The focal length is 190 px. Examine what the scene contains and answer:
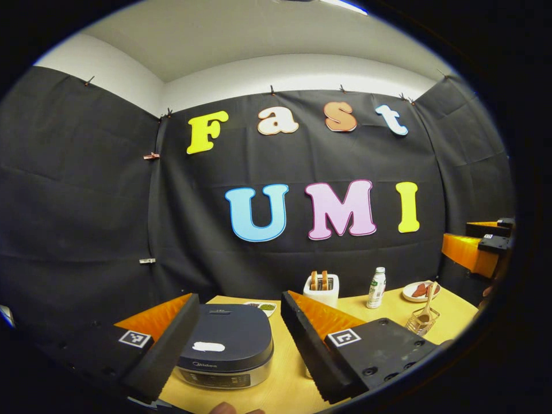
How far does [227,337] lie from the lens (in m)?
0.258

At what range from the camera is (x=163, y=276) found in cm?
88.5

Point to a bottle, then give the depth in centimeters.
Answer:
(377, 288), 58.4 centimeters

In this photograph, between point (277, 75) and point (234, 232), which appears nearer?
point (234, 232)

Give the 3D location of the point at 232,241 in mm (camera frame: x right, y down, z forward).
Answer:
(-222, 201, 908)

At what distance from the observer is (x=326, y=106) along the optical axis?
3.192 feet

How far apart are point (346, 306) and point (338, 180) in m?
0.681

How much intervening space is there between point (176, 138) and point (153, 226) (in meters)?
0.692

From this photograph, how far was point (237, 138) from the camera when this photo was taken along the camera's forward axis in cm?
99.5

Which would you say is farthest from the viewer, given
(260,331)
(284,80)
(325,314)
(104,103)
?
(284,80)

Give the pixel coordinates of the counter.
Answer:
(274,385)

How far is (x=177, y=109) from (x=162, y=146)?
401 millimetres

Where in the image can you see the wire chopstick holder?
[418, 324]

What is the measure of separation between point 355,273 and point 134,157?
1441 millimetres

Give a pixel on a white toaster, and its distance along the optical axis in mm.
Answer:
(321, 289), 589 mm

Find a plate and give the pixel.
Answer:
(409, 295)

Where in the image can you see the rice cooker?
(225, 345)

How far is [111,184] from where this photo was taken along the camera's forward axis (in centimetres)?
65.4

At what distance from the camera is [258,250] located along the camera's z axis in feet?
2.910

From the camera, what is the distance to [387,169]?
879 mm

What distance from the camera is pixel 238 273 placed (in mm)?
871

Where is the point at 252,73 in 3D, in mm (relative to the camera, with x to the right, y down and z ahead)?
(-111, -1224, 1112)

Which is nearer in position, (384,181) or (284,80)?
(384,181)
